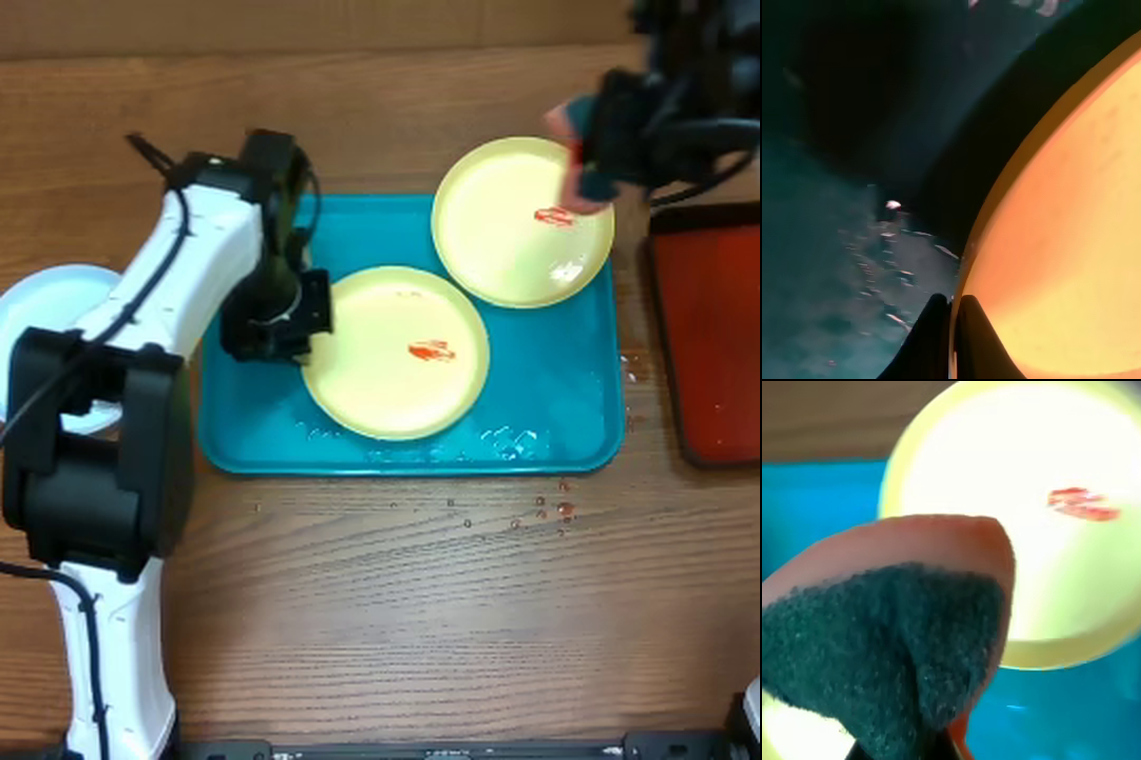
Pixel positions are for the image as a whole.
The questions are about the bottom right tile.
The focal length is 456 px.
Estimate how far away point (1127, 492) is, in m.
0.26
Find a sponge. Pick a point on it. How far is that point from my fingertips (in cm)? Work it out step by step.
Where the fingertips would meet: at (902, 741), depth ≈ 9.5 cm
Sponge: at (879, 633), depth ≈ 7.5 cm
Forward = object depth - fingertip depth = 7.5 - 9.5 = -2.0 cm
Right of the fingertips ≈ -0.4 cm
Down from the fingertips ≈ -2.5 cm
Distance = √(forward² + right² + down²) = √((-2.0)² + (-0.4)² + (-2.5)²) = 3.2 cm
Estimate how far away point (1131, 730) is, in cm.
27.9
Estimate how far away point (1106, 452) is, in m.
0.26
